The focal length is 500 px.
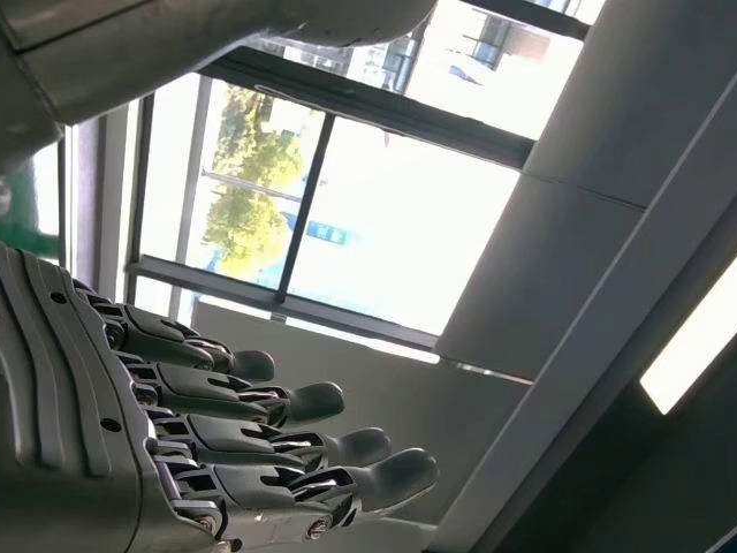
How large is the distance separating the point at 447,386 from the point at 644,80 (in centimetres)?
151.5

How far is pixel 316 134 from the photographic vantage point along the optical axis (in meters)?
2.12

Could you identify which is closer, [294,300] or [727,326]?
[727,326]

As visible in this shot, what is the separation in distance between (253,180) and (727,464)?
2.17m

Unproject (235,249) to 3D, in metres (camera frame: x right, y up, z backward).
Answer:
(-0.641, 0.130, -2.341)

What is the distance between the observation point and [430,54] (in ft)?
6.62

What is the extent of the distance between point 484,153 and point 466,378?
1062 millimetres

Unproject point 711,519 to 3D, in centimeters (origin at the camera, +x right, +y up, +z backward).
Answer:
(127.3, -90.7, -193.8)

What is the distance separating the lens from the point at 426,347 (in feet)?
7.90

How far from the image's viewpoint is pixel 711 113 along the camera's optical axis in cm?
192.1

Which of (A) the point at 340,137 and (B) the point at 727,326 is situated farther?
(A) the point at 340,137

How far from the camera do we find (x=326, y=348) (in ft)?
7.82

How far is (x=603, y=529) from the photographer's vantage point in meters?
2.36

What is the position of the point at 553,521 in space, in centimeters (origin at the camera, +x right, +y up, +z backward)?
(91.1, -121.6, -251.3)

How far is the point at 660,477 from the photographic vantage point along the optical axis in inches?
84.63

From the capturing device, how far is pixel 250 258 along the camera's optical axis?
2354 millimetres

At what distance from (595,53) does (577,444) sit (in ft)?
5.46

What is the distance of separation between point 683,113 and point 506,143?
62.3 cm

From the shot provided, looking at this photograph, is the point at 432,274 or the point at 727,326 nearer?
the point at 727,326

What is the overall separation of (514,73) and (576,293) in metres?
0.97

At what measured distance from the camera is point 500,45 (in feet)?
6.57
